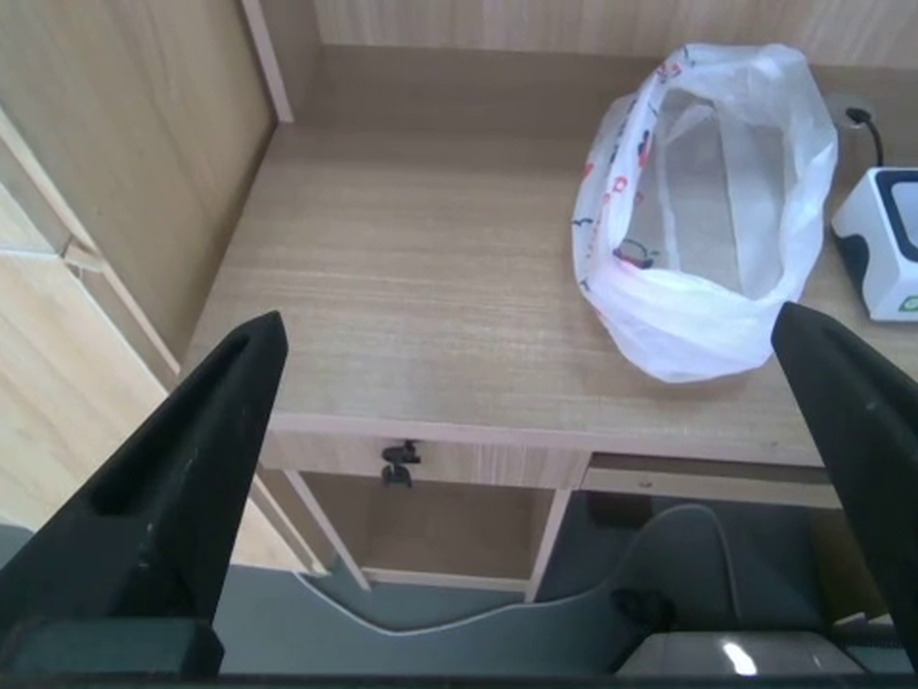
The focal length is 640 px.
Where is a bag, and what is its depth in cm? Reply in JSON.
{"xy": [708, 171], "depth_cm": 60.1}
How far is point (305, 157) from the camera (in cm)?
62.0
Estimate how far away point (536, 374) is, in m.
0.48
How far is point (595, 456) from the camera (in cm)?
55.3
